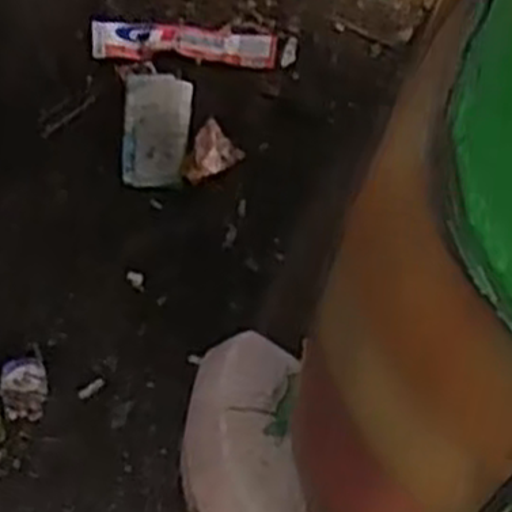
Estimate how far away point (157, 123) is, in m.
1.660
